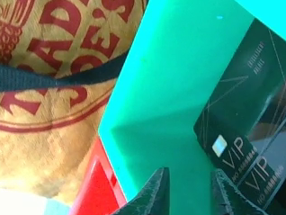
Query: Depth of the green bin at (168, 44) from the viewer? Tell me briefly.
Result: From the lens, the green bin at (168, 44) is about 18.2 centimeters away.
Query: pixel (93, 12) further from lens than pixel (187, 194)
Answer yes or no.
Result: Yes.
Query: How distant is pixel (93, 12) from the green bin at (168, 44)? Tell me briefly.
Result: Taking depth into account, the green bin at (168, 44) and pixel (93, 12) are 7.5 centimeters apart.
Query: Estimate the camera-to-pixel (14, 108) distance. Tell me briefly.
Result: From the lens, pixel (14, 108) is about 25.0 centimeters away.
